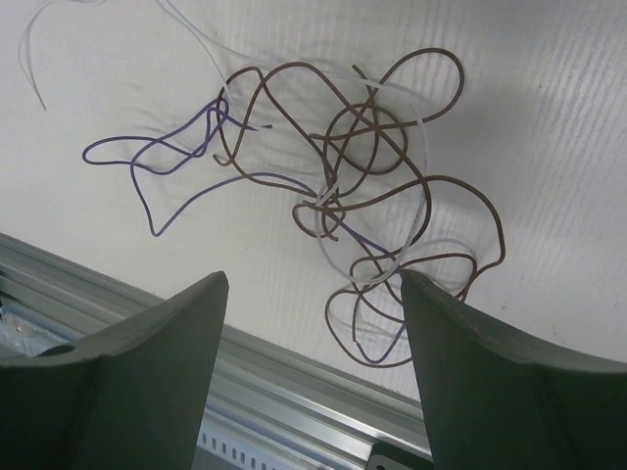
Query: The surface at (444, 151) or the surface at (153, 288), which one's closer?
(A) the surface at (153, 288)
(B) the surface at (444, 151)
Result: B
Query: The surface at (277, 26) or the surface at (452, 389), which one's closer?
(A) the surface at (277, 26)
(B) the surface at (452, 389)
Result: B
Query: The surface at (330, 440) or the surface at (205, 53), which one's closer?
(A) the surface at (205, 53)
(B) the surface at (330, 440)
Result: A
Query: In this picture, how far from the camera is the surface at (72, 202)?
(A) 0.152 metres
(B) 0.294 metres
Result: B
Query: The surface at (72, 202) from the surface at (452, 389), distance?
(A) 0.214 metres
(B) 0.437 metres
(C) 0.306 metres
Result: C
